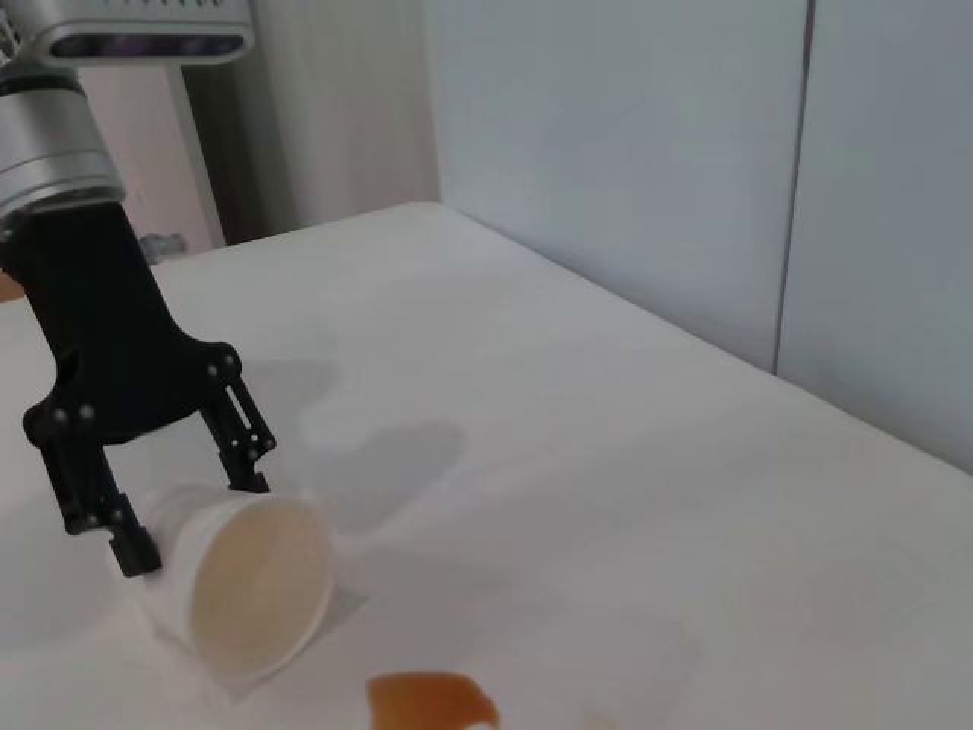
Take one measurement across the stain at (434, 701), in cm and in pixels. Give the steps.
Real size ~ 4.8 cm
Endpoints: (370, 701), (490, 701)
Size in pixels = 490 - 370 = 120 px
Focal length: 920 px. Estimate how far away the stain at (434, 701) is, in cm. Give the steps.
Depth = focal length * real size / size in pixels = 920 * 4.8 / 120 = 36.8 cm
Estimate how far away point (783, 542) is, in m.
0.450
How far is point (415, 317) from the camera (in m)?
0.687
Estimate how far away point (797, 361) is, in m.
0.579
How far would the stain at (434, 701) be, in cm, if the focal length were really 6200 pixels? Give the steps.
Depth = focal length * real size / size in pixels = 6200 * 4.8 / 120 = 248.0 cm
